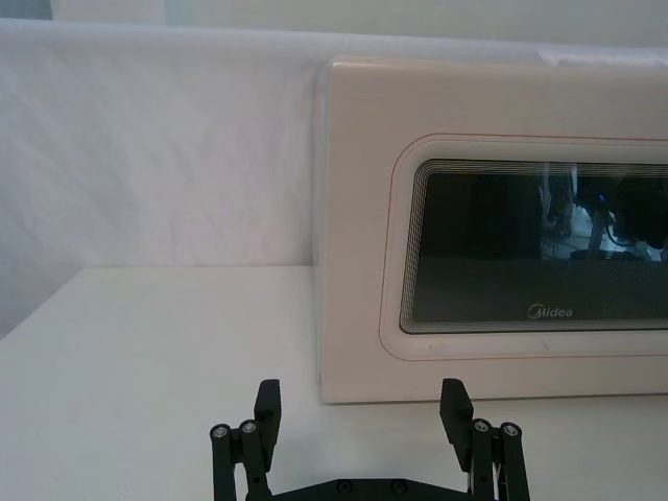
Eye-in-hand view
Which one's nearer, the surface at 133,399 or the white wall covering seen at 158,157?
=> the surface at 133,399
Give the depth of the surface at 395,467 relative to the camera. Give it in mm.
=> 280 mm
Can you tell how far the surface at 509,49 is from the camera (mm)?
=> 507 mm
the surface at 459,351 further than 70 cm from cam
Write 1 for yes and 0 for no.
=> 0
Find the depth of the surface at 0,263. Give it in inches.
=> 21.1 in
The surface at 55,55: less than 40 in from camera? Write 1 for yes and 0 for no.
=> 1
